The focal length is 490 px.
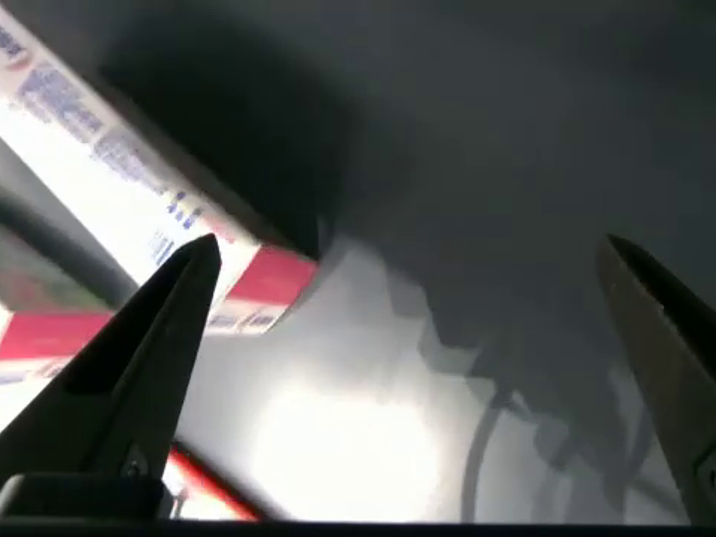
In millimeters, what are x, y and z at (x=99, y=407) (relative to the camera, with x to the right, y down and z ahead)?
(-40, 22, 77)

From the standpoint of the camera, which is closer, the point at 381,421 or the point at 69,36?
the point at 381,421

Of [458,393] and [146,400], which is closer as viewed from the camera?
[146,400]

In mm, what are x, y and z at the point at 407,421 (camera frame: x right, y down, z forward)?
(21, 66, 212)

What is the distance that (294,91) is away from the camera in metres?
0.248

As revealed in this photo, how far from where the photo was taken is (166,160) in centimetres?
19.9

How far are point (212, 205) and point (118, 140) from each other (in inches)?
2.16

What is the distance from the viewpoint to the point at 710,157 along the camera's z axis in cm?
19.3

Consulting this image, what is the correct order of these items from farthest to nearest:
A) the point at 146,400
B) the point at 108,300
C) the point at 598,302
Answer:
the point at 108,300 → the point at 598,302 → the point at 146,400

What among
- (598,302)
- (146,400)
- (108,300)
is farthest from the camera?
(108,300)

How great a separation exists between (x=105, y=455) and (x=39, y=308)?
0.627 feet

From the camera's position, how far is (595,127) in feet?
0.676

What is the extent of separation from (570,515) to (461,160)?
0.152m

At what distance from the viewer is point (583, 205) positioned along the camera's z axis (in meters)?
0.203

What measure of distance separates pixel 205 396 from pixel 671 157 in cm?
23.6

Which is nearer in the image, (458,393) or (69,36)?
(458,393)

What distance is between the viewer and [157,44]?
0.924 ft

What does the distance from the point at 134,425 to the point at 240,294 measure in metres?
0.110

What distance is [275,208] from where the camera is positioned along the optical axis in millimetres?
244

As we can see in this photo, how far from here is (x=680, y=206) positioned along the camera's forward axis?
0.636 feet

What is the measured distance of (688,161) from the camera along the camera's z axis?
195 millimetres

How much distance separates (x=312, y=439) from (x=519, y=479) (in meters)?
0.092

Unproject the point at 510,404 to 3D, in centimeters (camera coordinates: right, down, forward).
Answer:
(6.2, 5.6, 19.9)
